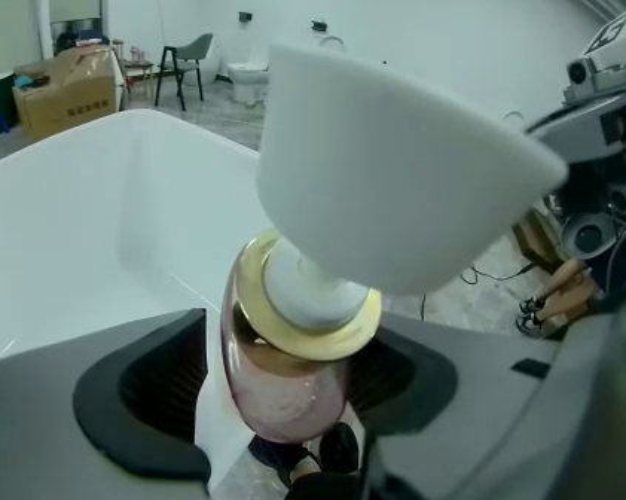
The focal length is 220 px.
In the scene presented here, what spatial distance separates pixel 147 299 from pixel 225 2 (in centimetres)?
384.0

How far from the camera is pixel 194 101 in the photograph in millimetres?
1888

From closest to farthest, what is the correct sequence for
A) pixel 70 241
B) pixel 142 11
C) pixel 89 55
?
pixel 70 241
pixel 89 55
pixel 142 11

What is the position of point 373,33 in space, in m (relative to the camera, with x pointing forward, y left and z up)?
(1.787, -0.814, 2.286)

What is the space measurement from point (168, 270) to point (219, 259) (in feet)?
0.711

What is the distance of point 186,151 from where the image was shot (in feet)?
1.635

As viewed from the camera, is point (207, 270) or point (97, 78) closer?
point (207, 270)

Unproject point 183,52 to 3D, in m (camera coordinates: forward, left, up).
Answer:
(1.280, 1.092, 1.735)

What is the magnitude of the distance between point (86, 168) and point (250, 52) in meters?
2.883

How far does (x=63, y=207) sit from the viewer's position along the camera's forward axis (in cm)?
36.7

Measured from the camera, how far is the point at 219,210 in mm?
542

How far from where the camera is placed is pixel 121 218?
552mm

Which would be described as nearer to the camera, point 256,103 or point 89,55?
point 89,55

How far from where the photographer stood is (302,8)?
1741mm

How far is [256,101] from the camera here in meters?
2.255

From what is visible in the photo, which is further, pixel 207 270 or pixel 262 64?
pixel 262 64

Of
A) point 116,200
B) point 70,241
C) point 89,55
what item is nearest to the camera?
point 70,241

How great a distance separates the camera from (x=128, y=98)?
1562 mm

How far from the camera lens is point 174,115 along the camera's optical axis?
1.591 m

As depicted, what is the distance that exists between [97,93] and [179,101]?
1028 millimetres

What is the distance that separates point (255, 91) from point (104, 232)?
2.458 metres

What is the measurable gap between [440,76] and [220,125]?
7.862 feet

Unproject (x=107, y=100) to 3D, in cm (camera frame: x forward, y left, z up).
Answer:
(102.1, 156.6, 111.1)
